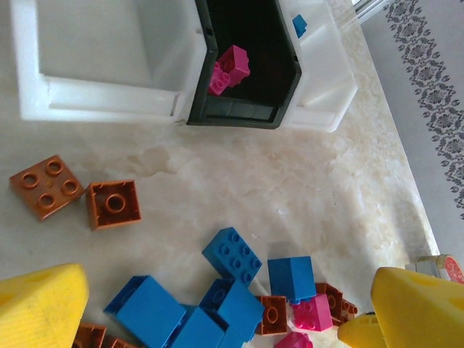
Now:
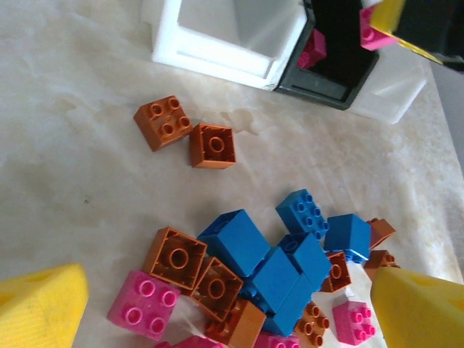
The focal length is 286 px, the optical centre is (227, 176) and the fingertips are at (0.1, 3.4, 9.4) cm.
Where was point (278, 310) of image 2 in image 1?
out of view
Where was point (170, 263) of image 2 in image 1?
out of view
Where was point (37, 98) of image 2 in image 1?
out of view
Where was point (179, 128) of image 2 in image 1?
[65, 194]
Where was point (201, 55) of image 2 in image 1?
[84, 104]
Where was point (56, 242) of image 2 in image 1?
out of view
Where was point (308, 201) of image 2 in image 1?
[235, 242]
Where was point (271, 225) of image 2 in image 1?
[198, 272]
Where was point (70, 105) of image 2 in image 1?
out of view
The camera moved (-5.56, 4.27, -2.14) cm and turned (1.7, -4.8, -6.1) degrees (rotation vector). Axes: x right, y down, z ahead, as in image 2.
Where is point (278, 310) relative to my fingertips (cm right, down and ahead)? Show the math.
Same point in image 1: out of view, so can't triangulate
Depth by eye ≈ 21.0 cm
Right of the camera = (x - centre x) · depth / focal length = (278 - 227) · 21.0 / 286 = 3.7 cm
Down from the camera = (y - centre y) · depth / focal length = (310 - 176) · 21.0 / 286 = 9.8 cm
Offset = (right, down, depth) - fingertips = (3.7, 9.8, 21.0) - (0.1, 3.4, 9.4) = (3.6, 6.4, 11.6) cm
Would the fingertips close on that exact spot? no
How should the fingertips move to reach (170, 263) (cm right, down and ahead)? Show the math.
Same point in image 1: out of view, so can't triangulate
Depth by eye ≈ 18.4 cm
Right of the camera = (x - centre x) · depth / focal length = (170 - 227) · 18.4 / 286 = -3.7 cm
Down from the camera = (y - centre y) · depth / focal length = (263 - 176) · 18.4 / 286 = 5.6 cm
Offset = (right, down, depth) - fingertips = (-3.7, 5.6, 18.4) - (0.1, 3.4, 9.4) = (-3.8, 2.2, 9.0) cm
Would the fingertips close on that exact spot? no
